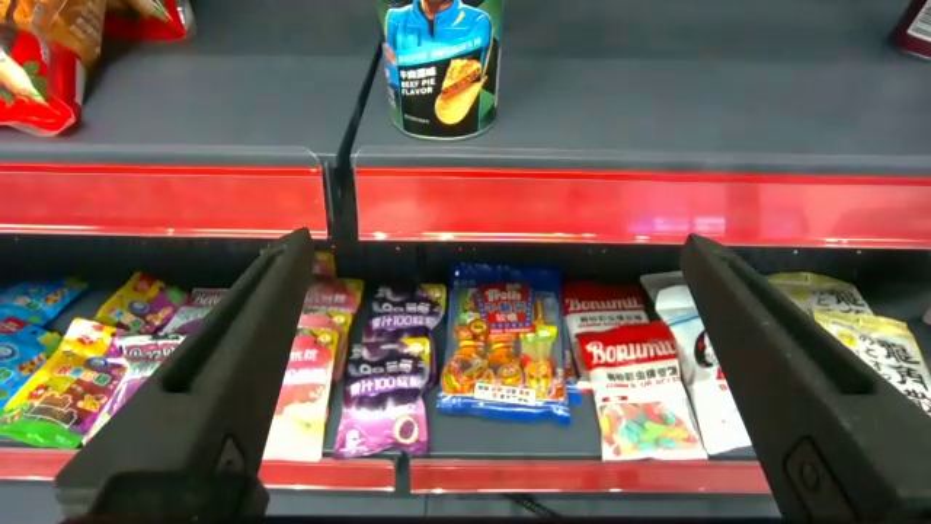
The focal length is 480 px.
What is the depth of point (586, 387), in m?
0.577
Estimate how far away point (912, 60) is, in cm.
35.1
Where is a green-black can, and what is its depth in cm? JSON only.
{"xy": [437, 66], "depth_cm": 23.2}
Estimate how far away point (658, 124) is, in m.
0.276
